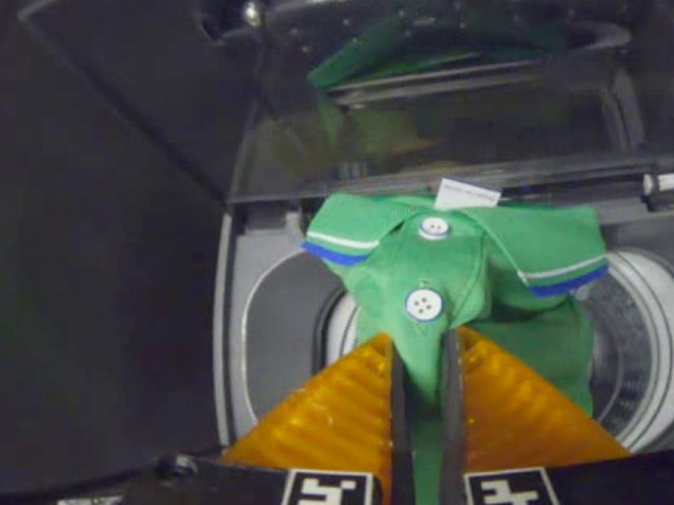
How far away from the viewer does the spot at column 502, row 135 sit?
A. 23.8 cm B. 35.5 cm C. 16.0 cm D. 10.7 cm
A

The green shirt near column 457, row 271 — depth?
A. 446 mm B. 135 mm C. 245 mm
B

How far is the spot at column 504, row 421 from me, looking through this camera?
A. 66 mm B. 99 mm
B

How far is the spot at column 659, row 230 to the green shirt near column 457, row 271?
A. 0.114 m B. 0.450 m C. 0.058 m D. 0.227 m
D

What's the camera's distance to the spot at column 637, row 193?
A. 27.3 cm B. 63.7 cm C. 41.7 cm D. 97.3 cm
A

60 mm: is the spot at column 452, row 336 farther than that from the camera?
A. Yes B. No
A

